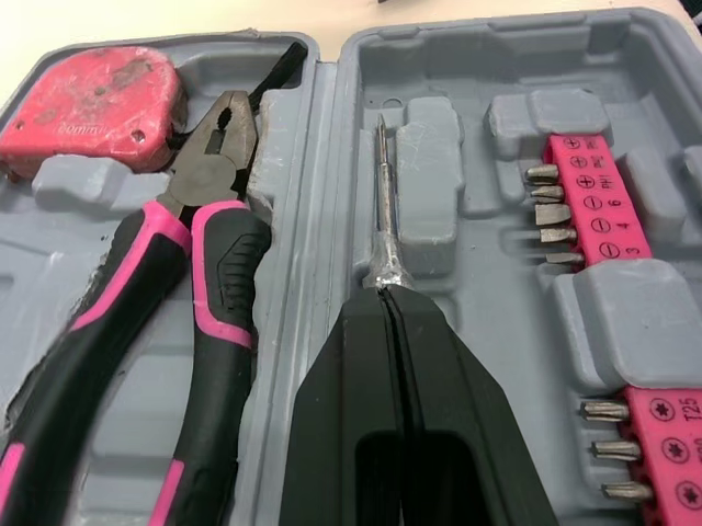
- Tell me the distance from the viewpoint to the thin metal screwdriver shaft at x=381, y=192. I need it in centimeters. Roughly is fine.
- Roughly 12 centimeters from the viewpoint.
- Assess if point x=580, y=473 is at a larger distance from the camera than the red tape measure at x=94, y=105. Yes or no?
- No
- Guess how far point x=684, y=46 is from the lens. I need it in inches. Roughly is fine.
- It's 6 inches away.
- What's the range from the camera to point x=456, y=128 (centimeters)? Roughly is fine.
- I'd say 13 centimeters.
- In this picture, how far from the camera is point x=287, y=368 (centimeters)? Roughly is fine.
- It's roughly 10 centimeters from the lens.
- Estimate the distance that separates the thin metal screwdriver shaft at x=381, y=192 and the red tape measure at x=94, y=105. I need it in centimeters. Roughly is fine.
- My estimate is 11 centimeters.
